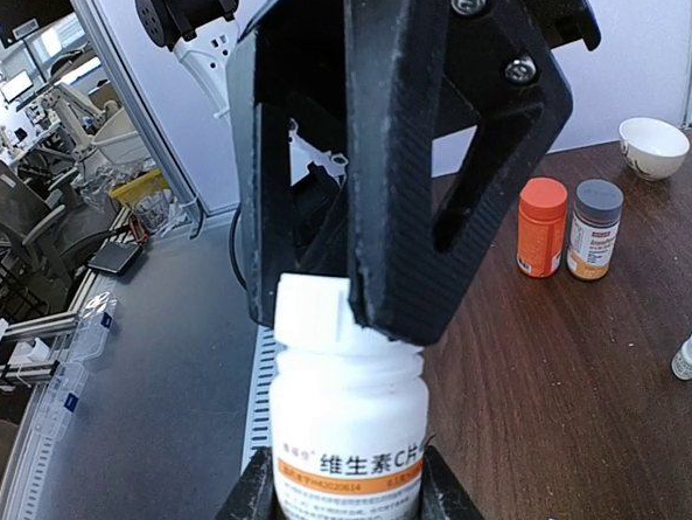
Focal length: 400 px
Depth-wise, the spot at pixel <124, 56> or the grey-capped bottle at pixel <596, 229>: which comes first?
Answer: grey-capped bottle at pixel <596, 229>
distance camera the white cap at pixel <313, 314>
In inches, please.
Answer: 2.6
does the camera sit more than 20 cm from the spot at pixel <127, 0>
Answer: Yes.
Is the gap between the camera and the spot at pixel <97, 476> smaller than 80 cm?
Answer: Yes.
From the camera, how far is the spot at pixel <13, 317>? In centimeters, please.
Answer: 208.1
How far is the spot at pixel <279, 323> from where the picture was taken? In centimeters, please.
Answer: 7.2
